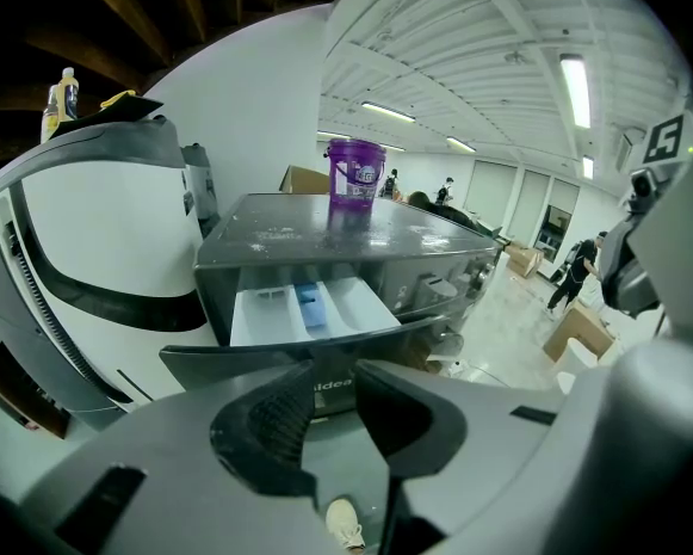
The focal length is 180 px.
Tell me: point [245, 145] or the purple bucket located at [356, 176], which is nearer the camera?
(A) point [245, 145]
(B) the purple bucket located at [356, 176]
(B) the purple bucket located at [356, 176]
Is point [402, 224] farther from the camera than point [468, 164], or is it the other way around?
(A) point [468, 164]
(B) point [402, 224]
(A) point [468, 164]
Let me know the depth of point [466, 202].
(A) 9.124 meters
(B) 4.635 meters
(B) 4.635 meters
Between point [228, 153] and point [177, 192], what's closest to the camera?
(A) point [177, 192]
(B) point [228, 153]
(A) point [177, 192]
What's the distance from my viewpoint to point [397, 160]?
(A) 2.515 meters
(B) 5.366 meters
(B) 5.366 meters
